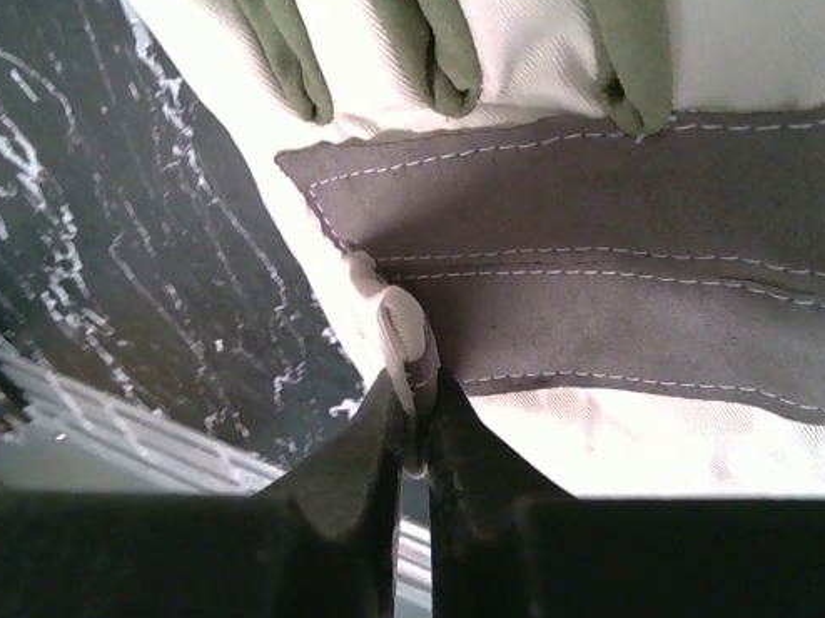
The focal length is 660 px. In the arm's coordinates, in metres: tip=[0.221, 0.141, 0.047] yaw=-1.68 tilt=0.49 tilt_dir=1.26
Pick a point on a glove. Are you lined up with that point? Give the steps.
Glove: at (533, 117)
Spot straight below the gripper: (457, 324)
Gap right in the image ≈ 0.011 m
Gap up in the image ≈ 0.057 m
Image right, in the arm's axes = (cos(yaw), sin(yaw)) = (cos(-1.68), sin(-1.68)) = (-0.109, -0.994)
Image up, in the arm's axes = (-sin(yaw), cos(yaw)) = (0.994, -0.109)
Move = gap right × image right + gap up × image up = 0.011 × (-0.109, -0.994) + 0.057 × (0.994, -0.109) = (0.055, -0.017) m
Goal = tip + move = (0.221, 0.141) + (0.055, -0.017) = (0.276, 0.124) m
Length of the move = √(0.055² + (-0.017)²) = 0.058 m
Lined up (within 0.02 m)? 0.058 ≥ 0.02, so no
